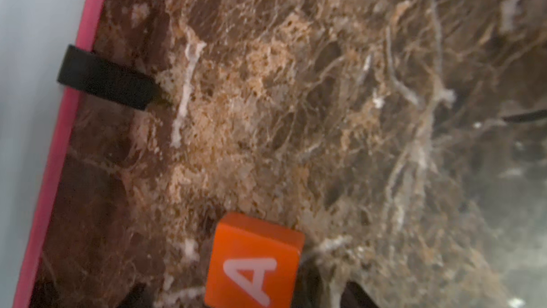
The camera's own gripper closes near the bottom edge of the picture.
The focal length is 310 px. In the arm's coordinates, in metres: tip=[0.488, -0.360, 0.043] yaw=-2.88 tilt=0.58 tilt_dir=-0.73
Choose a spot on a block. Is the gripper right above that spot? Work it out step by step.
Block: at (257, 249)
Going straight down, the gripper lands at: (253, 286)
Gap right in the image ≈ 0.002 m
Gap up in the image ≈ 0.012 m
Image right, in the arm's axes = (cos(yaw), sin(yaw)) = (cos(-2.88), sin(-2.88)) = (-0.966, -0.259)
Image up, in the arm's axes = (-sin(yaw), cos(yaw)) = (0.259, -0.966)
Move = gap right · image right + gap up · image up = 0.002 · (-0.966, -0.259) + 0.012 · (0.259, -0.966) = (0.001, -0.012) m
New position = tip + move = (0.488, -0.360) + (0.001, -0.012) = (0.489, -0.372) m
Distance to move = √(0.001² + (-0.012)²) = 0.012 m
Lined up (within 0.02 m)? 0.012 < 0.02, so yes
